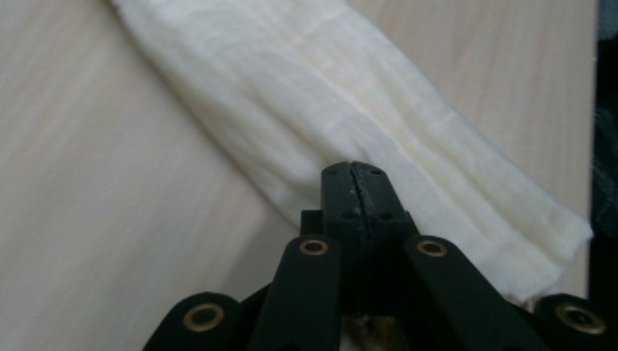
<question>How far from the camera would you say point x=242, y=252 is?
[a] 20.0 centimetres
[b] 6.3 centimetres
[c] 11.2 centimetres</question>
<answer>c</answer>
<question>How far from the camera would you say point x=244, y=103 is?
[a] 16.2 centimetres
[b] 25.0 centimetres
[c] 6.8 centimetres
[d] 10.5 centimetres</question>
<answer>d</answer>
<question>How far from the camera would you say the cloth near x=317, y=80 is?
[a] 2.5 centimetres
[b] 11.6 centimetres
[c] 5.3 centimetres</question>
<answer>b</answer>
